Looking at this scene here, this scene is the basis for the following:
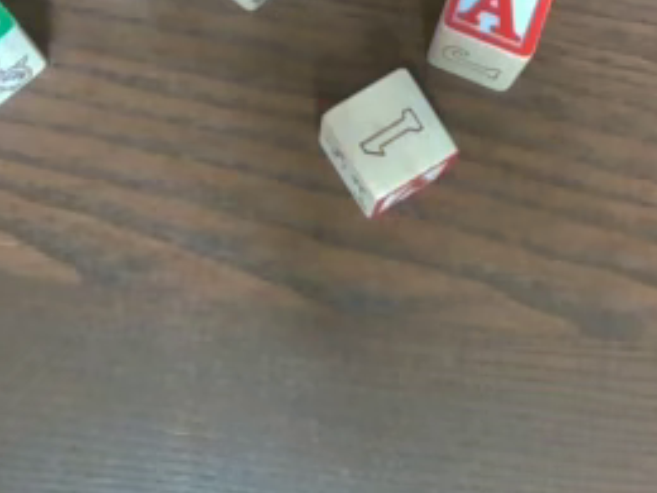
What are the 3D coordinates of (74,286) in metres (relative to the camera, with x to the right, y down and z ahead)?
(-0.078, 0.013, 0.263)

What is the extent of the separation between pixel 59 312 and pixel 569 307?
16.3 cm

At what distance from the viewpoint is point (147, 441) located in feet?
0.84

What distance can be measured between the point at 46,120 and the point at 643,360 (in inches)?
8.20

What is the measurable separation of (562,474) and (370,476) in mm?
63

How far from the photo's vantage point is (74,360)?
0.26 metres

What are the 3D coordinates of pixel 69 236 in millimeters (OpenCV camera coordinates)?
(-80, -3, 265)

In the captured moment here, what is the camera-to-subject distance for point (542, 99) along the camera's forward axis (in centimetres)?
27.8

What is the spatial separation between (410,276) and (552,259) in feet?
0.16

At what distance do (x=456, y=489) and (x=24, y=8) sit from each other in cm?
20.6

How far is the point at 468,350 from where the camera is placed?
0.26m

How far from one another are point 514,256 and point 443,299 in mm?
28

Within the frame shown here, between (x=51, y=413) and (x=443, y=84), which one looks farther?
(x=443, y=84)

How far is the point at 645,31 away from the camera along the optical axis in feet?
0.93

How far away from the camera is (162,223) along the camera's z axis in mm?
267

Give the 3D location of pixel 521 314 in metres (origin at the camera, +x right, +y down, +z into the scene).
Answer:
(0.064, 0.023, 0.266)

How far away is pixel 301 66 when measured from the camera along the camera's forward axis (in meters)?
0.28

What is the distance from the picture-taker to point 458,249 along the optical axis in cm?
26.9

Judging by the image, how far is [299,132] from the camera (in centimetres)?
27.3
